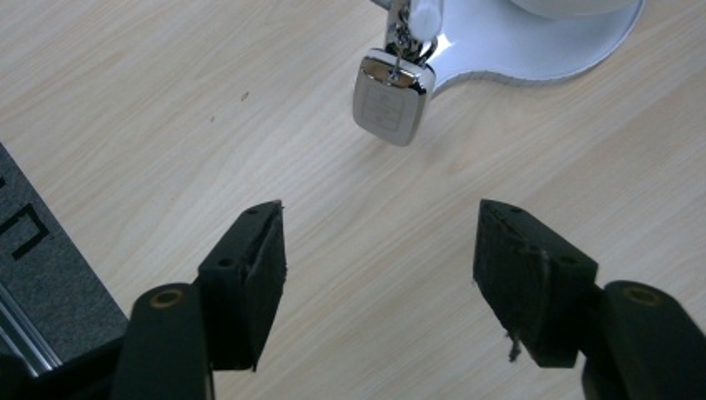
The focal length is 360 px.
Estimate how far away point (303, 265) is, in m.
0.296
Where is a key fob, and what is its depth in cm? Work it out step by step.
Location: (390, 95)
Endpoints: (355, 86), (423, 109)
Span in pixels = √((423 − 355)² + (109 − 86)²) = 72 px
Actual span ≈ 3.8 cm
Depth = focal length × actual span ÷ span in pixels = 360 × 3.8 ÷ 72 = 19.0 cm
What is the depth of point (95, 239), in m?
0.303
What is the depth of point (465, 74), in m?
0.284
